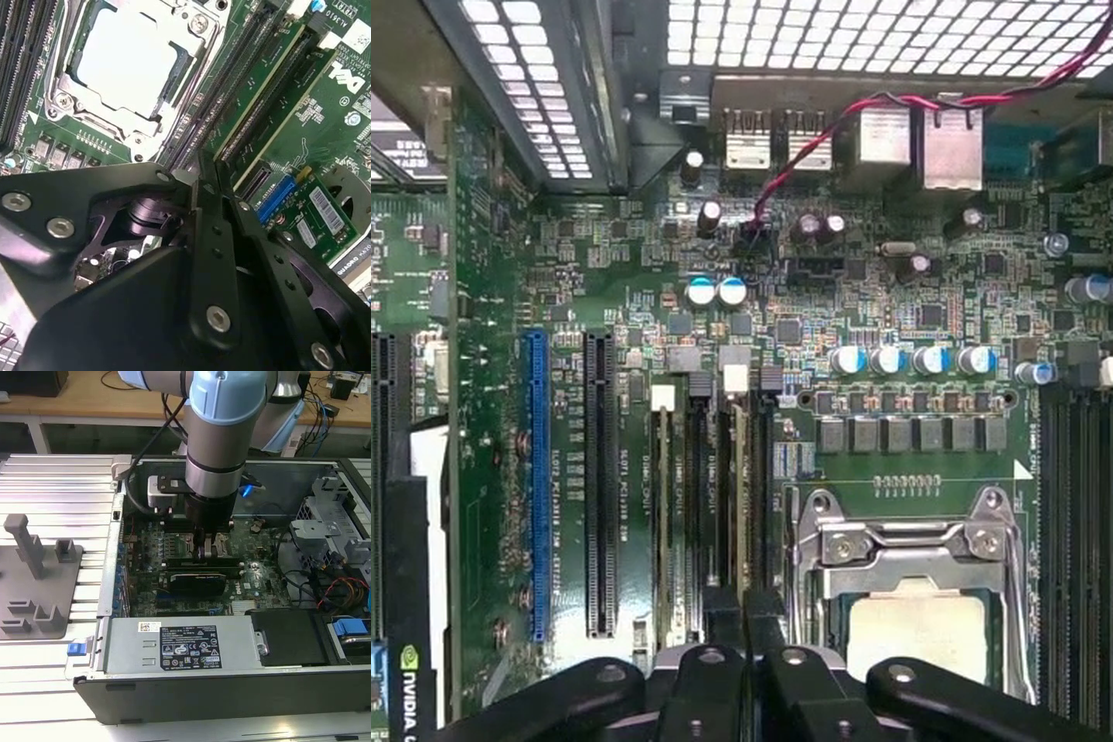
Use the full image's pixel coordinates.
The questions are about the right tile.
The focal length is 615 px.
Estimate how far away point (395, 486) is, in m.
0.12
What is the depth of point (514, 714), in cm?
9.0
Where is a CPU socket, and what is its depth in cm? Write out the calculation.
Position in the image: (914, 617)
Endpoints: (792, 596), (1024, 594)
Apparent size = sqrt((1024 - 792)^2 + (596 - 594)^2) = 232 px
Physical size ≈ 7.3 cm
Depth = focal length * physical size / apparent size = 615 * 7.3 / 232 = 19.4 cm
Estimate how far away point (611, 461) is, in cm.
18.5
